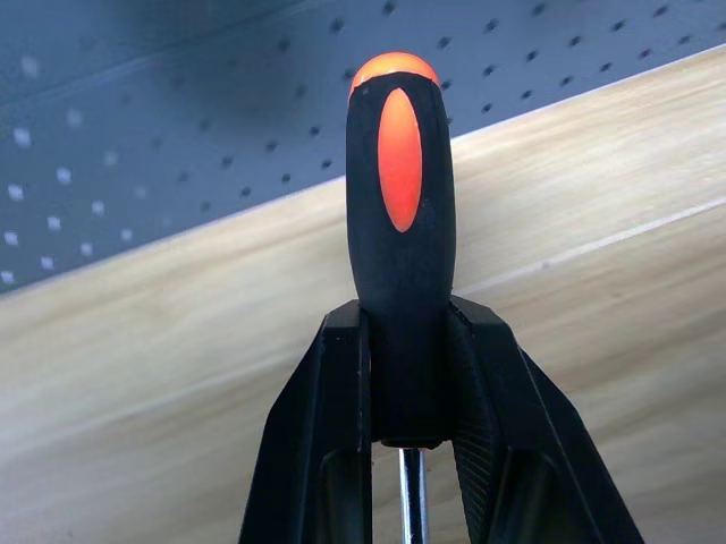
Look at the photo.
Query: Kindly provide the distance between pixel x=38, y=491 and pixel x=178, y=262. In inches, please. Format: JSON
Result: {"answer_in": 5.0}
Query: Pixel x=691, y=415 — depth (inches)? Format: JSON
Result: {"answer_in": 6.6}
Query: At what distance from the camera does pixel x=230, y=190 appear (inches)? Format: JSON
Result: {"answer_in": 10.9}
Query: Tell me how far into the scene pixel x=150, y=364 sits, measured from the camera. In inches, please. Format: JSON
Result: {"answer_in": 8.9}
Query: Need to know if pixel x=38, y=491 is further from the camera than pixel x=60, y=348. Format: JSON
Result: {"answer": false}
